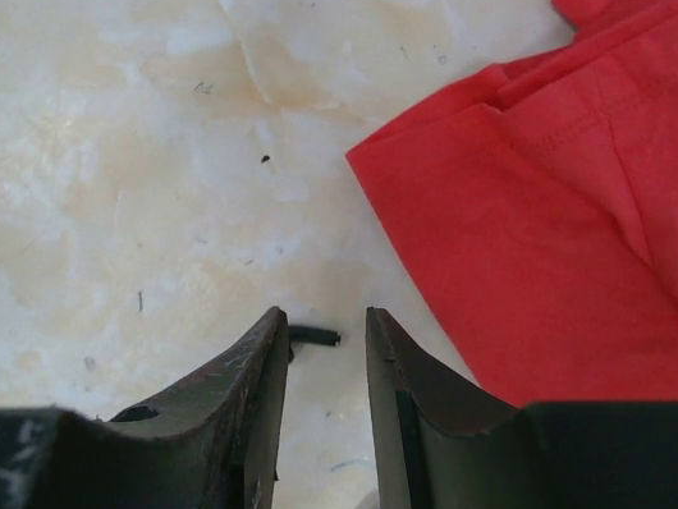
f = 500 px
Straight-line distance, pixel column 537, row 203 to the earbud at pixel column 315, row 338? approx. 9.5 cm
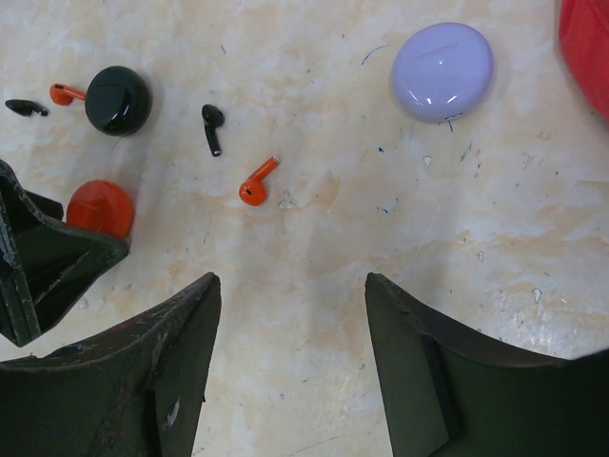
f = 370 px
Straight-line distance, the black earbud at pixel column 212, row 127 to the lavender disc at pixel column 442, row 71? approx. 14.1 cm
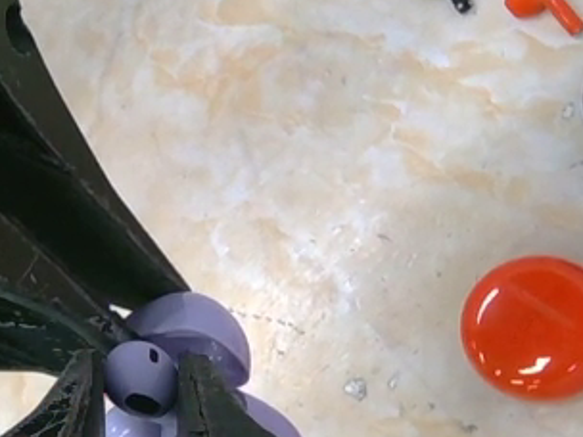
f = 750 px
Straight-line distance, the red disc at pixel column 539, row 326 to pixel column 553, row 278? approx. 1.7 cm
